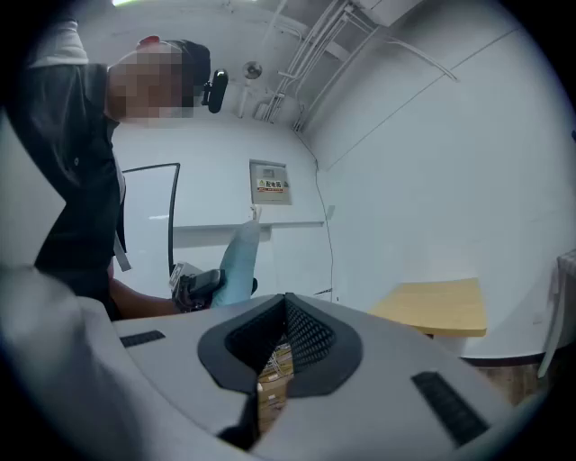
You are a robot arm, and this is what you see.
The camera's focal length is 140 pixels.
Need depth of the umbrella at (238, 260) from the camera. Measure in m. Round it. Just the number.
0.2
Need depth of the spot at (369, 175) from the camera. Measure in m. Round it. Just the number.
1.1
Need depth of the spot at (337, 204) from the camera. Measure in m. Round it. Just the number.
1.5
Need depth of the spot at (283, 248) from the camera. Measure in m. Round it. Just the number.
1.4
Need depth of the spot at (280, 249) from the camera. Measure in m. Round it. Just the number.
1.3
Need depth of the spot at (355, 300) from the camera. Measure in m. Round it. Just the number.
1.3
